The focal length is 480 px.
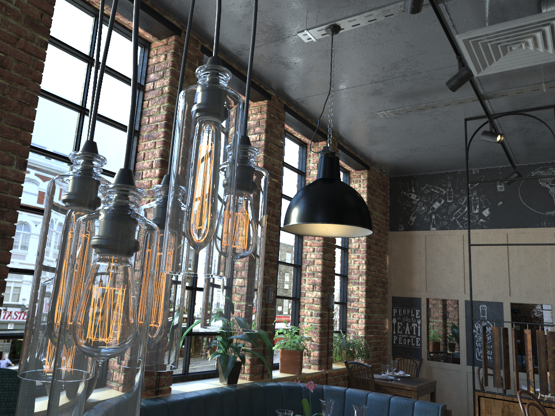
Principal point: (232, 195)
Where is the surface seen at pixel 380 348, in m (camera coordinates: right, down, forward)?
(1.90, 1.95, 6.09)

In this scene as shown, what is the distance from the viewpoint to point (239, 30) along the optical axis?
3.43 metres

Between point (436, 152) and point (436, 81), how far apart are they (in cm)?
191

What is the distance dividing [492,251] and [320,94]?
3224mm

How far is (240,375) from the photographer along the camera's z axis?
3820mm

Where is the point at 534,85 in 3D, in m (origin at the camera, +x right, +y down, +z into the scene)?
(2.29, -0.84, 3.63)

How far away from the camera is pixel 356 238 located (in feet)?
19.9

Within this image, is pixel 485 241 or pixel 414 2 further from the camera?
pixel 485 241

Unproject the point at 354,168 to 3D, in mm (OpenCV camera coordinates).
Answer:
(1569, -354, 6145)

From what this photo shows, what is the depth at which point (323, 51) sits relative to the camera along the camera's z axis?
11.9 ft

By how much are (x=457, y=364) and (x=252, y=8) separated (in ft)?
16.2

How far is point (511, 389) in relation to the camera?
5405 mm

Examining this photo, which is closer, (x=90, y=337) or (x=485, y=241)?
(x=90, y=337)

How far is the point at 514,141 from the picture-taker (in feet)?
16.9

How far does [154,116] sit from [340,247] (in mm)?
3474

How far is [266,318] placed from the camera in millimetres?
4000

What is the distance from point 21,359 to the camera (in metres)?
0.50

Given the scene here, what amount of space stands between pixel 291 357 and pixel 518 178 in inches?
102

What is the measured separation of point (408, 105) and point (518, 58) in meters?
1.75

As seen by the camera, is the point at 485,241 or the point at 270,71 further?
the point at 485,241

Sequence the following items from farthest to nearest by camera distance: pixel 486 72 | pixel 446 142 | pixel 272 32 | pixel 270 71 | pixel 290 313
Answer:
1. pixel 446 142
2. pixel 290 313
3. pixel 270 71
4. pixel 272 32
5. pixel 486 72

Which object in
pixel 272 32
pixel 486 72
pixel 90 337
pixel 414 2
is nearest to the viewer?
pixel 90 337

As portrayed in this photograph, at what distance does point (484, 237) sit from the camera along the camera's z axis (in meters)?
5.91
